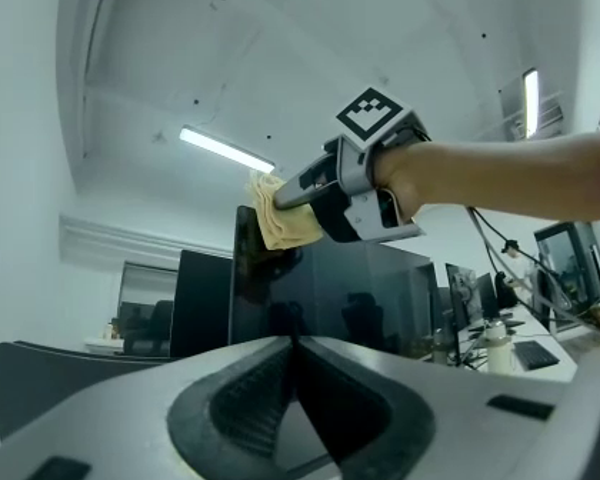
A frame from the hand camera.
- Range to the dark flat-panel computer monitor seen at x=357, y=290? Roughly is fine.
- 0.4 m
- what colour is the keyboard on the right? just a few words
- black
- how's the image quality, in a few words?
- a bit soft, with wide-angle distortion
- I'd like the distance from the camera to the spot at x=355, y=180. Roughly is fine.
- 0.2 m
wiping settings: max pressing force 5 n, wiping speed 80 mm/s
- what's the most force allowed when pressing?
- the max pressing force is 5 n.
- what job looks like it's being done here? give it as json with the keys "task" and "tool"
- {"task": "wiping a monitor", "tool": "cloth"}
